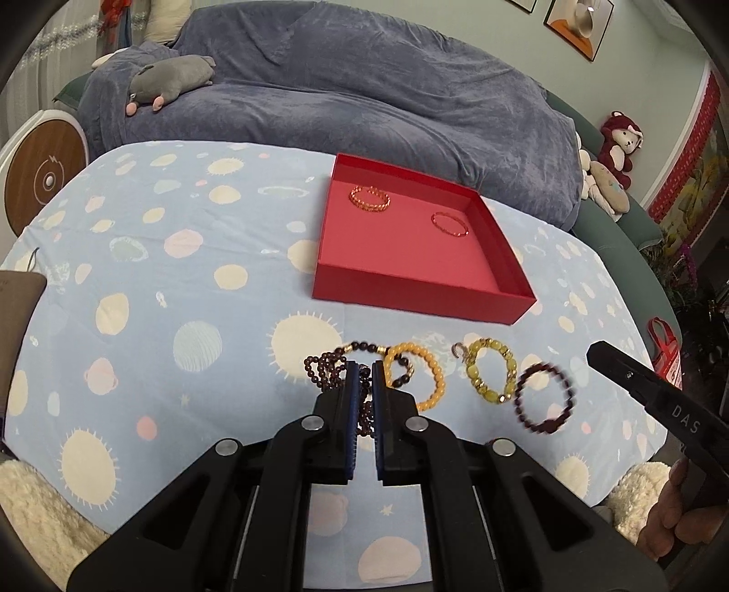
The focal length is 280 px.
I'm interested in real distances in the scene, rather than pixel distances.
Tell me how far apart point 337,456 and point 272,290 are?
216 millimetres

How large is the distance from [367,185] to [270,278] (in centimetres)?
23.9

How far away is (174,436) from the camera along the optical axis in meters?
0.15

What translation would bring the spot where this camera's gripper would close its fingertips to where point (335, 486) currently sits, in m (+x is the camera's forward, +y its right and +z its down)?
(0.035, -0.021, 0.101)

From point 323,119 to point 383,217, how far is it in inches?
25.06

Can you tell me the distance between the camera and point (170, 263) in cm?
24.2

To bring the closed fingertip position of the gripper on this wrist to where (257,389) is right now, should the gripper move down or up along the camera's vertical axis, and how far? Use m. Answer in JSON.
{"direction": "down", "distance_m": 0.037}

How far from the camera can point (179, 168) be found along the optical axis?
35.2 centimetres

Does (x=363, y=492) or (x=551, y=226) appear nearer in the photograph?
(x=363, y=492)

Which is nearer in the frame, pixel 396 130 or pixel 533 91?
pixel 396 130

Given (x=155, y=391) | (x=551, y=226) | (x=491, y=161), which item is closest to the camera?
(x=155, y=391)

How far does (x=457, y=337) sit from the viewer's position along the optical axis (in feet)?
0.92

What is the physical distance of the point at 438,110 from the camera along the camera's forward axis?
1045mm

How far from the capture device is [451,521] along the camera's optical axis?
0.127 ft

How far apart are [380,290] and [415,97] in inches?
46.51

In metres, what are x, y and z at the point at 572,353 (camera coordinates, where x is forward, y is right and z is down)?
(0.313, 0.293, 0.081)

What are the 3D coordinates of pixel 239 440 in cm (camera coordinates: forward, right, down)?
(16.8, -9.0, 10.4)

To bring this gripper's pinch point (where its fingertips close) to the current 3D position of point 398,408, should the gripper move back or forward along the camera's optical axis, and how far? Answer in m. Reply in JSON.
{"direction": "back", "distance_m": 0.046}

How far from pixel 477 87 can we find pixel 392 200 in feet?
4.00

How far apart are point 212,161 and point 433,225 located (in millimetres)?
378

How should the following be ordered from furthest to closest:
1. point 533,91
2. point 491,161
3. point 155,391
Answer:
point 533,91 > point 491,161 > point 155,391

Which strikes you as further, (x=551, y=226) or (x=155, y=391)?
(x=551, y=226)

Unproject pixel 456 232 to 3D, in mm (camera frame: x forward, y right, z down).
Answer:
(408, 141, -97)

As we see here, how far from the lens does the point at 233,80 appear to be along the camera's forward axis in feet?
3.05

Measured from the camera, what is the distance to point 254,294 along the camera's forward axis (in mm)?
250

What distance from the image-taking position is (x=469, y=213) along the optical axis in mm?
439

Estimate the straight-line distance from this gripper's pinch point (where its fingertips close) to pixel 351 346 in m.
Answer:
0.11
